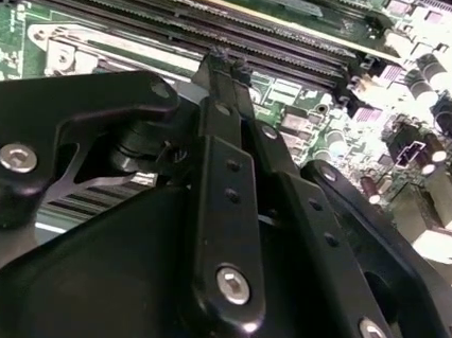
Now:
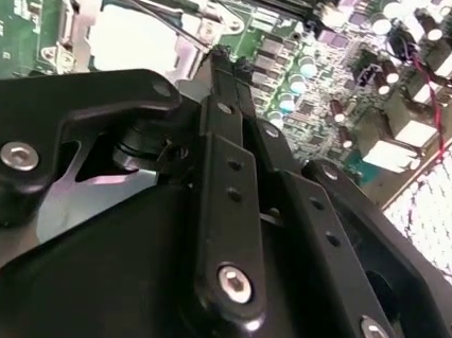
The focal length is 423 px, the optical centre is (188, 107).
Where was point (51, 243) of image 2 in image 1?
on the gripper
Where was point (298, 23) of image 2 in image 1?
[325, 95]
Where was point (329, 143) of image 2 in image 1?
hidden
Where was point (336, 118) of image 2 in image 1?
[371, 199]
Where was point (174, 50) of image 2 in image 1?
hidden
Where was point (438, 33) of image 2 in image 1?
out of view
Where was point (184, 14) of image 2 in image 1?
hidden
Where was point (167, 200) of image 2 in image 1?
on the gripper
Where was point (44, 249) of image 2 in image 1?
on the gripper
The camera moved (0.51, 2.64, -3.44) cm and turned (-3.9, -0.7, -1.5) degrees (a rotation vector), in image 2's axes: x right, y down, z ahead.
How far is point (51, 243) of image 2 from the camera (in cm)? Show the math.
Match in image 1: it moves with the camera, so can't triangulate
Depth by eye ≈ 6.5 cm
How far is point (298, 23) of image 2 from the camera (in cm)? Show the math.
Match in image 1: (325, 95)
Lens distortion: small
With the camera's turn undone = (325, 95) rotated by (3.9, 0.7, 1.5) degrees = (332, 70)
Shift in y = 70 − 23 = 47 px
Pixels from centre = 70 − 107 = -37 px
Depth = (focal length × move down − pixels from centre × move ahead) / shift = (423 × 2.64 − (-37) × (-3.44)) / 47 = (1116.72 − 127.28) / 47 = 989.44 / 47 = 21.1 cm
